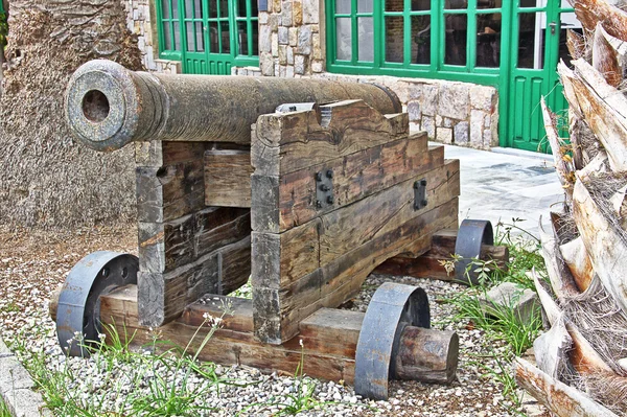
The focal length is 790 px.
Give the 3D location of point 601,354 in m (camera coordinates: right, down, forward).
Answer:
(0.75, 0.38, 2.07)

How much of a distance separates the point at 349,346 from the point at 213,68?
11.1 meters

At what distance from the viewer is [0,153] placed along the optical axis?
581cm

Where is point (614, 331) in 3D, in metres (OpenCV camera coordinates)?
(0.79, 0.32, 2.06)

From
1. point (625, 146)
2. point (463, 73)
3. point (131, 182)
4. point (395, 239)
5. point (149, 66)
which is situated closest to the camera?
point (625, 146)

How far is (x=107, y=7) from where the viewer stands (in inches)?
240

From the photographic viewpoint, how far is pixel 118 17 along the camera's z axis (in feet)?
20.2

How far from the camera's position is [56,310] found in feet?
11.3

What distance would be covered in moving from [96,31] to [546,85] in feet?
14.3

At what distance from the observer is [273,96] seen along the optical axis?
3.19 meters

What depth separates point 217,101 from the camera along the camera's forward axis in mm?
2906

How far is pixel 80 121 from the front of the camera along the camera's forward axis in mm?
2617

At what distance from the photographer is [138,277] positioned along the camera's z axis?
10.7ft

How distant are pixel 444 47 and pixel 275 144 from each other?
6581 millimetres

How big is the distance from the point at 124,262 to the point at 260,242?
92cm

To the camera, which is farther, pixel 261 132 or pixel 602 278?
pixel 261 132

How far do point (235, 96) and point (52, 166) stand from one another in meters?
3.24

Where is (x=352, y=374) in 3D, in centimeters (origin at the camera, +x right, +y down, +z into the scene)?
(15, 62, 296)

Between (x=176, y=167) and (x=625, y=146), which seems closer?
(x=625, y=146)

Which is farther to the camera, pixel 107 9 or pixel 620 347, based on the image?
pixel 107 9

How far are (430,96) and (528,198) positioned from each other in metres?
3.21

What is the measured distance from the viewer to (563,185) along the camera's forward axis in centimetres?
237

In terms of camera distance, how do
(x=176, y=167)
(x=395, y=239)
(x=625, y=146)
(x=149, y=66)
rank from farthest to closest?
(x=149, y=66)
(x=395, y=239)
(x=176, y=167)
(x=625, y=146)
